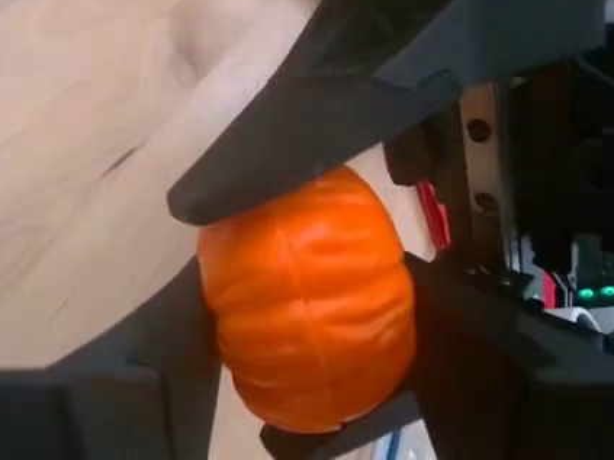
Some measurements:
Can you estimate how wide the orange pumpkin at pixel (307, 283) actually is? about 3.6 cm
what is distance of the orange pumpkin at pixel (307, 283) to the camera about 7.8 cm
